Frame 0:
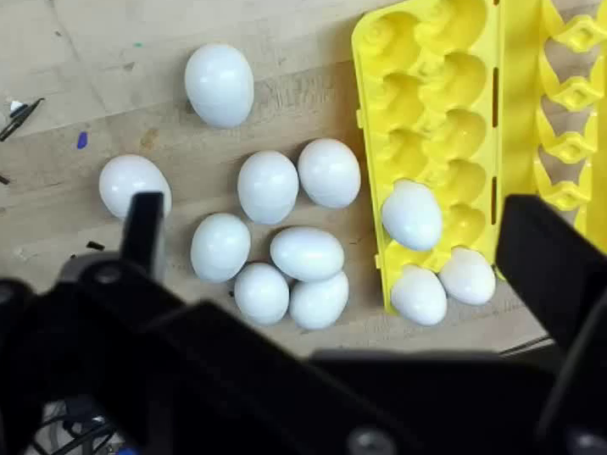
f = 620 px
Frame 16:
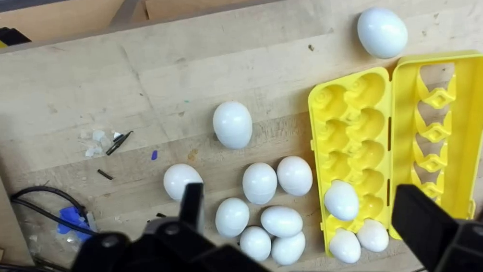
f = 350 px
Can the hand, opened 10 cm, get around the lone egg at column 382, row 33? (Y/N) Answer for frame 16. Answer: Y.
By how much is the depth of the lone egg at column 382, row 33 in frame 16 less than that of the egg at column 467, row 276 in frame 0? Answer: 14 cm.
